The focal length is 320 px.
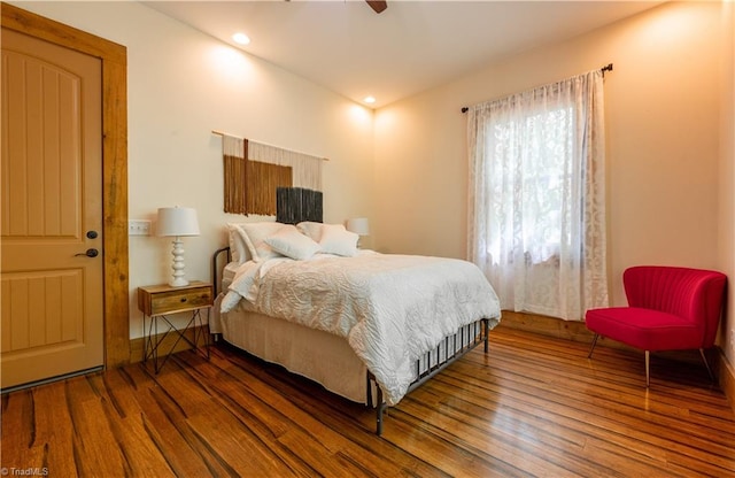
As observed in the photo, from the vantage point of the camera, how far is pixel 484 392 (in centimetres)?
212

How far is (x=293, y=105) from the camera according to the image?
3.81m

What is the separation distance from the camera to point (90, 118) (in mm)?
2365

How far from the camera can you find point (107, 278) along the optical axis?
2436mm

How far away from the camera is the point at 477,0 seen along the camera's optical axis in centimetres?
260

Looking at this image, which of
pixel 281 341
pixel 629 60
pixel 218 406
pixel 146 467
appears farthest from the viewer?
pixel 629 60

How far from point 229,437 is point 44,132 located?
2.40m

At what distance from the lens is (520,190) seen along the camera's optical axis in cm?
336

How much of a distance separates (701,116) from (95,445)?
15.0 ft

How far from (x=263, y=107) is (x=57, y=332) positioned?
270 centimetres

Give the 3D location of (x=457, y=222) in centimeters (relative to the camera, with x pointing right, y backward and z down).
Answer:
(114, -399, -21)

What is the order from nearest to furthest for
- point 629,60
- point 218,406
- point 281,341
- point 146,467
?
point 146,467, point 218,406, point 281,341, point 629,60

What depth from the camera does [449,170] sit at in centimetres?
406

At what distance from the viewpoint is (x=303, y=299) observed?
6.69ft

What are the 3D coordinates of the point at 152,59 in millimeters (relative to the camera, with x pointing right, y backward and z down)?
(-1844, -2699, -1539)

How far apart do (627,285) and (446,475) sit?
241 centimetres

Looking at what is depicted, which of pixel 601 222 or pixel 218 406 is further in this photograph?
pixel 601 222

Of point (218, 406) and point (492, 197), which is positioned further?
point (492, 197)

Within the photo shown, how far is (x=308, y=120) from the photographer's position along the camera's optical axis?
3975 mm

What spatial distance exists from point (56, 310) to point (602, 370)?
4065 mm

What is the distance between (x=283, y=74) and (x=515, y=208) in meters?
3.06

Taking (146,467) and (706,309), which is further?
(706,309)

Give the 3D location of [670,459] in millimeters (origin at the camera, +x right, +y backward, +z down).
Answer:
(1423, -1482, 1034)
